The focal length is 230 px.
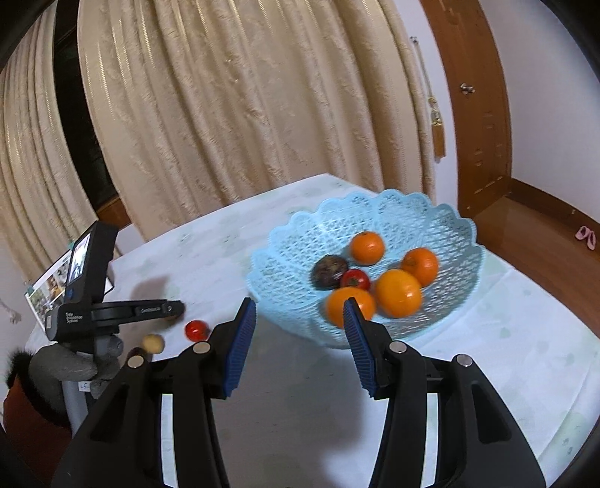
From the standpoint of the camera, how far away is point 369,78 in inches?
26.25

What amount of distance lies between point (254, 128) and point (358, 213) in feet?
1.675

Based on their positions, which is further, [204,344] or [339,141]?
[339,141]

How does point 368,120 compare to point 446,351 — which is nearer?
point 446,351

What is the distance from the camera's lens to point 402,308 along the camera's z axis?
0.163m

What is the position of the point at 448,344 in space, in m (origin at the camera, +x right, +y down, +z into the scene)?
(0.120, 0.078, 0.142)

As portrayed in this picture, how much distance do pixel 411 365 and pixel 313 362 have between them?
12.5 cm

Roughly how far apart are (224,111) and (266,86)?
16.7 cm

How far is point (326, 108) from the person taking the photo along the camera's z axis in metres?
0.668

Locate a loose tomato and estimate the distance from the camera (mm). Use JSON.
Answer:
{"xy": [197, 329], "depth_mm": 215}

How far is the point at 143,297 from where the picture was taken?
0.333 m

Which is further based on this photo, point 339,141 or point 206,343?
point 339,141

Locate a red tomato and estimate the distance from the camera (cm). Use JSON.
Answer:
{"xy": [354, 279], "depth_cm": 20.1}

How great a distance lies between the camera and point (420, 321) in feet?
0.496

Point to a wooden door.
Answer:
[480, 113]

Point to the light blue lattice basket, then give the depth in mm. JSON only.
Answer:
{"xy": [442, 225], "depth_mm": 208}

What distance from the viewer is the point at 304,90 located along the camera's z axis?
0.654 meters

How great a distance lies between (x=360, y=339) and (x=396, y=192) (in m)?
0.219

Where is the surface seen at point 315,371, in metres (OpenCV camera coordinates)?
(0.015, 0.100, 0.165)

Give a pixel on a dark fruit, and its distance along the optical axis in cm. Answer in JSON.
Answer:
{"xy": [330, 270], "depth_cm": 22.5}

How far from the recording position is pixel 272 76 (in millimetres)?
631

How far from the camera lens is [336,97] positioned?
682mm
